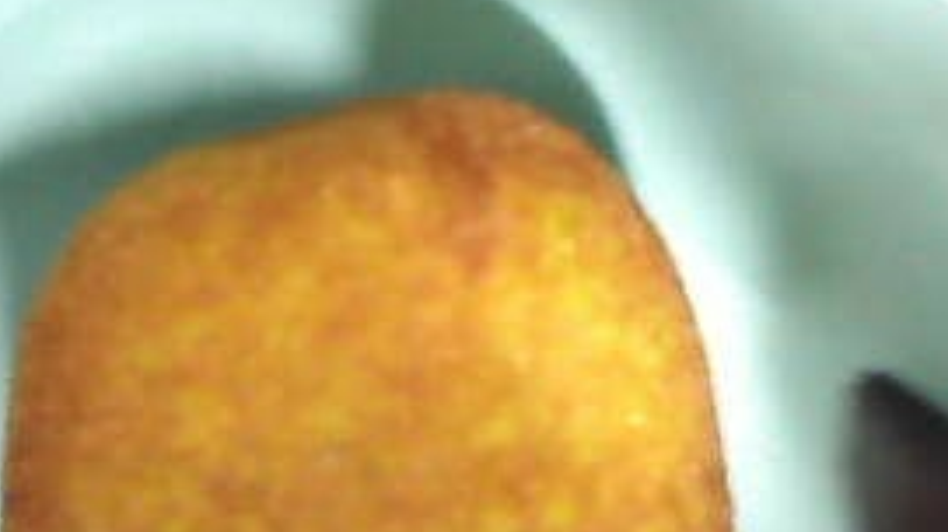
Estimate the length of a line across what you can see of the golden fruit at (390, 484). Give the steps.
Actual span ≈ 5.1 cm
Opposite edges: (5, 484), (725, 484)
Span in the image = 725 - 5 = 720 px
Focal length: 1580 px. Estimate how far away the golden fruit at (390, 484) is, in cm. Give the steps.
Distance = focal length × actual span / span in the image = 1580 × 5.1 / 720 = 11.2 cm
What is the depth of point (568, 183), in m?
0.117
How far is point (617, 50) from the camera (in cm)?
13.9
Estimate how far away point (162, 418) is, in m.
0.109
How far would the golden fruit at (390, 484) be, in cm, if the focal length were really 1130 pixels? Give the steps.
Distance = focal length × actual span / span in the image = 1130 × 5.1 / 720 = 8.0 cm
